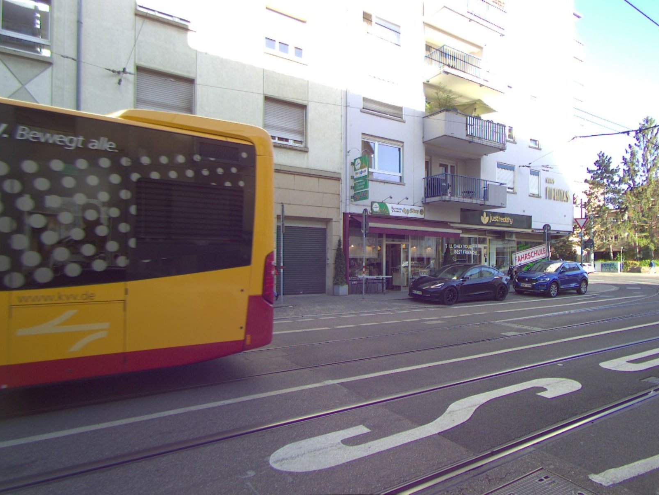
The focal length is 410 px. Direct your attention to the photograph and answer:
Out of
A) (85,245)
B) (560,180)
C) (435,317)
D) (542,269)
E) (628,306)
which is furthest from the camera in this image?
(560,180)

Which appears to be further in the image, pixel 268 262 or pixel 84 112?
pixel 268 262

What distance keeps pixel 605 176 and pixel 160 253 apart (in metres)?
65.7

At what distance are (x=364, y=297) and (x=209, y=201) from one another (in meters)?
10.5

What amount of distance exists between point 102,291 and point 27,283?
580 mm

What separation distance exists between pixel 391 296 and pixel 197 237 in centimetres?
1141

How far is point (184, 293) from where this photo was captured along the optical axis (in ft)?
14.9

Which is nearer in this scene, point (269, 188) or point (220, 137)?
point (220, 137)

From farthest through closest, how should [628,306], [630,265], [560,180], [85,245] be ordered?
[630,265] > [560,180] > [628,306] > [85,245]

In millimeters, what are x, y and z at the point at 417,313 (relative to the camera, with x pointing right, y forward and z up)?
(2443, 11137, -1761)

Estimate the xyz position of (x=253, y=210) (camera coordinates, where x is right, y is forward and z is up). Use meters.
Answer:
(-0.94, 5.11, 0.43)

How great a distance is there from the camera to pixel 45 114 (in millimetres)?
3994

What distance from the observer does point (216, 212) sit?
494 centimetres

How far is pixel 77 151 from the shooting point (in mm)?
4006

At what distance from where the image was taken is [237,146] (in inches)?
189

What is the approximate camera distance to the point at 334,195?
54.3 ft

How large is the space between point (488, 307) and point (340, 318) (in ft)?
16.5

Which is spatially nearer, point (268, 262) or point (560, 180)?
point (268, 262)

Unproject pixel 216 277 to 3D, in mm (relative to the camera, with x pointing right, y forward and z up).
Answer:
(-1278, 4737, -327)

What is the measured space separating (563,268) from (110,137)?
61.5 ft

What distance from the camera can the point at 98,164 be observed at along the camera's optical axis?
418 cm

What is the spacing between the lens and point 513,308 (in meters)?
11.5

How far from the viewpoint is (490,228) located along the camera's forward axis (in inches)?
910
